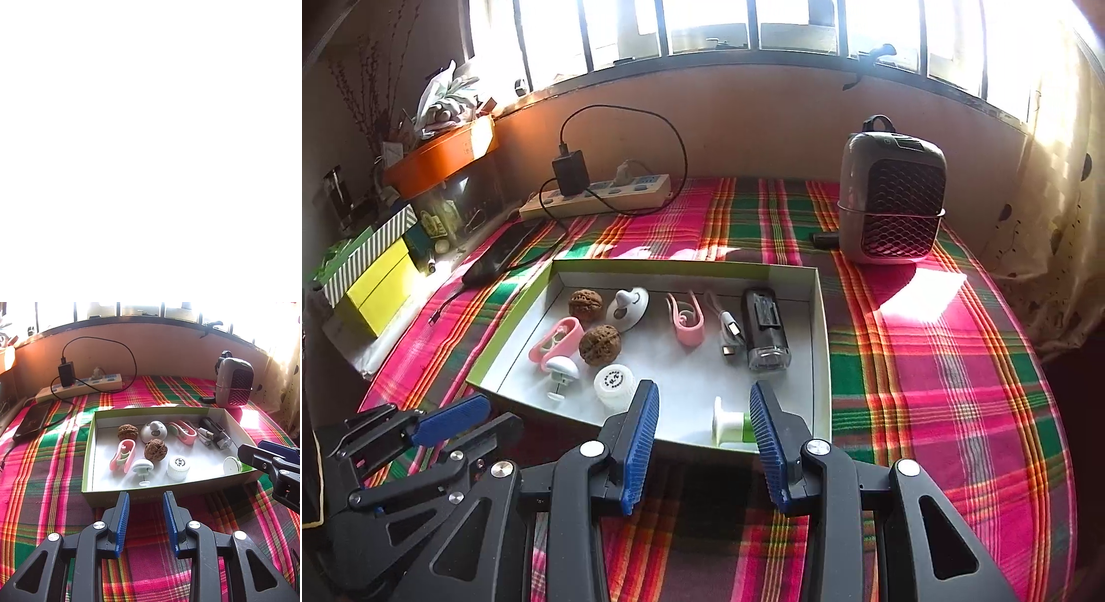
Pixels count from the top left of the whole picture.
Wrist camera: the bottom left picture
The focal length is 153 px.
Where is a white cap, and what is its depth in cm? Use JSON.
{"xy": [178, 467], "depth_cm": 17.6}
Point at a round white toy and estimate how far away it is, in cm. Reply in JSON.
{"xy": [153, 432], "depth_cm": 21.9}
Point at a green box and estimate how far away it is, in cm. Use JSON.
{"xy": [90, 447], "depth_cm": 18.5}
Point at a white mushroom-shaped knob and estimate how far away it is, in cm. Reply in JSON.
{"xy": [142, 467], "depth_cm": 17.3}
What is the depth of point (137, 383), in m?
0.412
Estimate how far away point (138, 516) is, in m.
0.154
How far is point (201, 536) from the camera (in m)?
0.068
